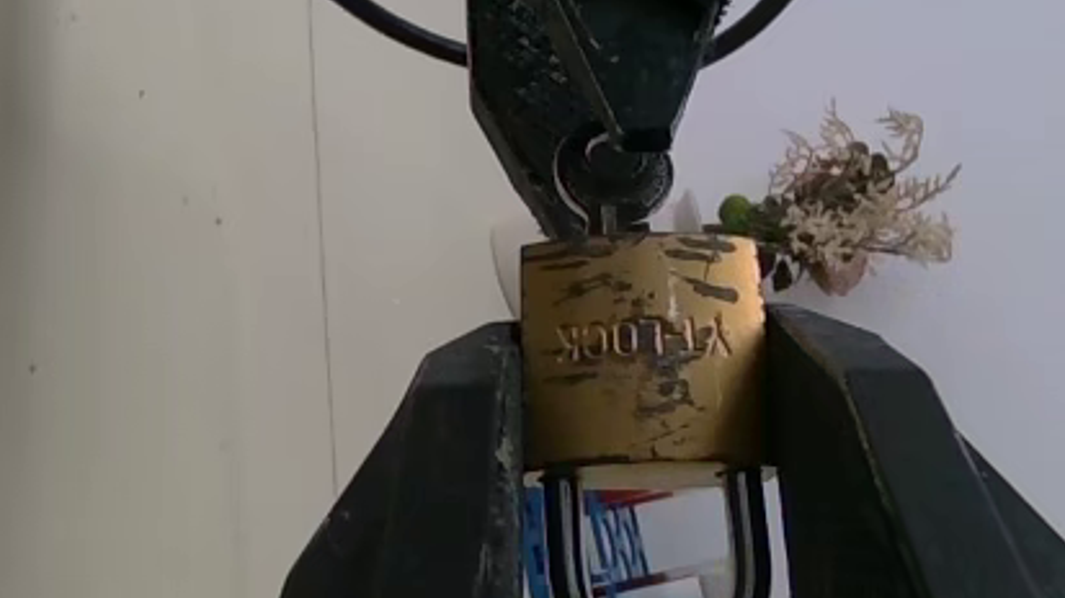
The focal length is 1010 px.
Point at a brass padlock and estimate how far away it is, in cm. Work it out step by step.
Pixel: (638, 320)
Opposite edges: (524, 360), (762, 360)
Size in pixels = 762 - 524 = 238 px
Actual size ≈ 2.2 cm
Depth = focal length * actual size / size in pixels = 1010 * 2.2 / 238 = 9.3 cm
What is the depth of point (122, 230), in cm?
26.5
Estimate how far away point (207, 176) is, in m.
0.316
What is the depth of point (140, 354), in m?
0.258
